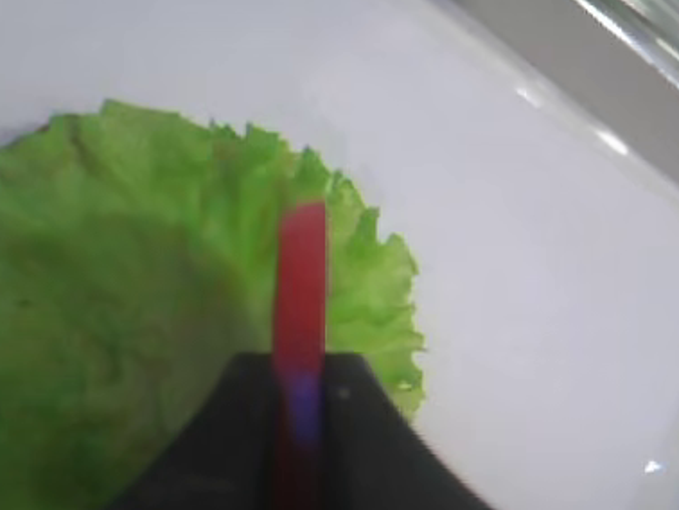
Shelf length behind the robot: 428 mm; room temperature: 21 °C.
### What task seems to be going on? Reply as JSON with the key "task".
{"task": "reaching toward a leaf with a gripper"}

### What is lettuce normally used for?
Eating, often in salads

### Determine whether point <246, 476> or the frilly green lettuce leaf located at <117, 340> is closer to the camera.
point <246, 476>

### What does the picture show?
A blurry close-up of a frilly green leaf on a white surface, with a dark gripper and a red strip in front of it.

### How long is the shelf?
428 mm

